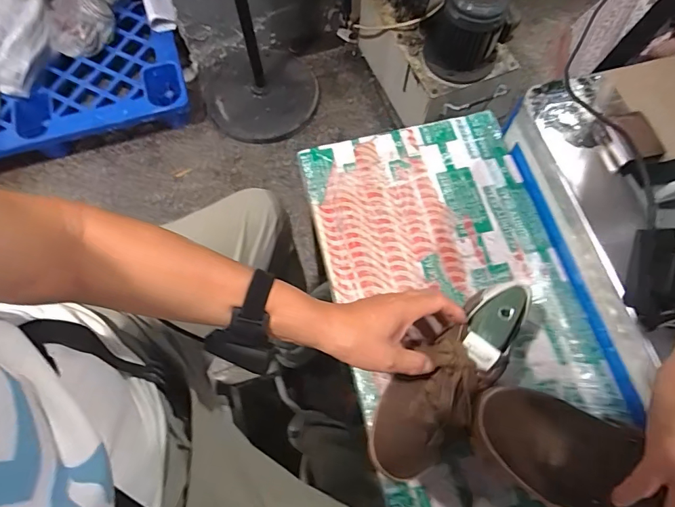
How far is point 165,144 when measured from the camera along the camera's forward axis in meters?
1.49

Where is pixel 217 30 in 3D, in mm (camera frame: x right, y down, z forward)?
(-432, -802, 1529)

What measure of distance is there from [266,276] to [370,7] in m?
1.28

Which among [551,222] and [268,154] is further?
[268,154]

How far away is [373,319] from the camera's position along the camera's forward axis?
0.42m

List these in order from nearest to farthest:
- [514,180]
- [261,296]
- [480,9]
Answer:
[261,296]
[514,180]
[480,9]

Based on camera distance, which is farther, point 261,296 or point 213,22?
point 213,22

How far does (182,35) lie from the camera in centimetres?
153.9

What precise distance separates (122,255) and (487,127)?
0.56 meters

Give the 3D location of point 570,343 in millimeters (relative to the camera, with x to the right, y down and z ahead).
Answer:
(303, 117, 555)

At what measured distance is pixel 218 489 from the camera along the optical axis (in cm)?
46.5

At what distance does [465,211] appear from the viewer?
62.3 cm

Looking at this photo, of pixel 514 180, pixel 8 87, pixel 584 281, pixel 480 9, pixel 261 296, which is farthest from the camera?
pixel 8 87

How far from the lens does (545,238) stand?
1.972 ft

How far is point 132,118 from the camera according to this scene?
4.605 ft

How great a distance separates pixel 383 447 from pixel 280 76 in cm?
145.4

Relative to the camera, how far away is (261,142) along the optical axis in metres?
1.49

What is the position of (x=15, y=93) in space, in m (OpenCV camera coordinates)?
(-1.042, -0.518, 1.376)

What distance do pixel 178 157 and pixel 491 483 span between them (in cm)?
135.8

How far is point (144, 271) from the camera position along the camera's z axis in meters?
0.37

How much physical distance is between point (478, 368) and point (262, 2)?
1525 mm

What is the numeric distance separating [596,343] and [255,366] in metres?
0.43

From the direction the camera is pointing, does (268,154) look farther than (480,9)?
Yes
